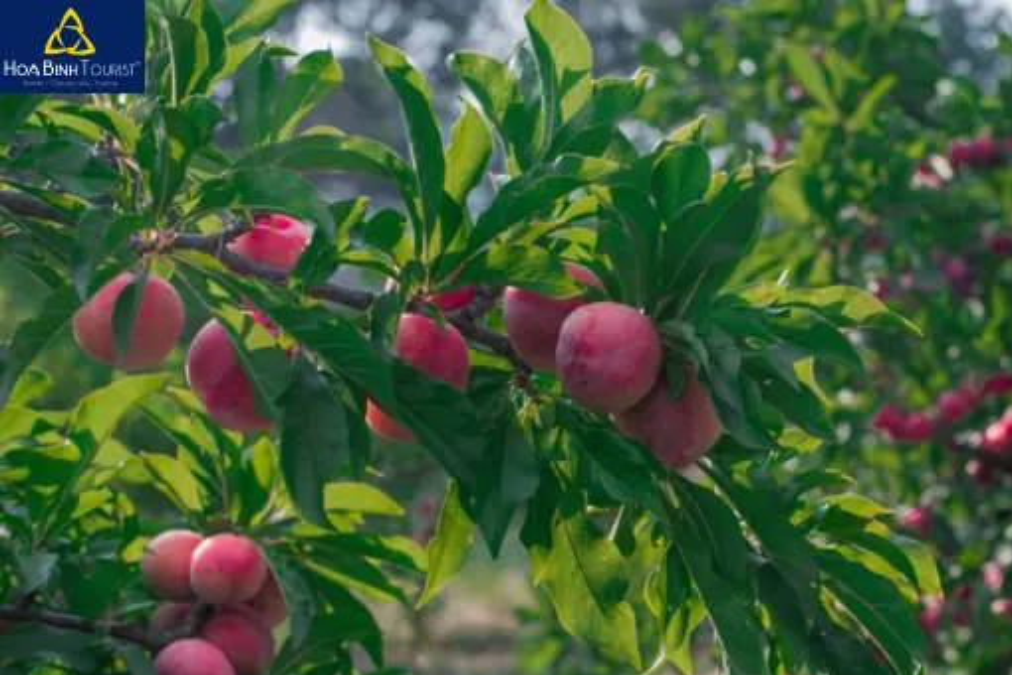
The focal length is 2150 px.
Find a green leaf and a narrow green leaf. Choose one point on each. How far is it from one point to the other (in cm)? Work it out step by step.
Green leaf: at (381, 380), depth ≈ 86.4 cm
Narrow green leaf: at (417, 130), depth ≈ 93.8 cm
Difference across the image ≈ 11.0 cm
Depth difference = 93.8 - 86.4 = 7.4 cm
Distance = sqrt(difference across the image^2 + depth difference^2) = sqrt(11.0^2 + 7.4^2) = 13.3 cm
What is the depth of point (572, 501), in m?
0.966
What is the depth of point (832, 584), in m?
1.000
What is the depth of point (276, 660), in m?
1.206
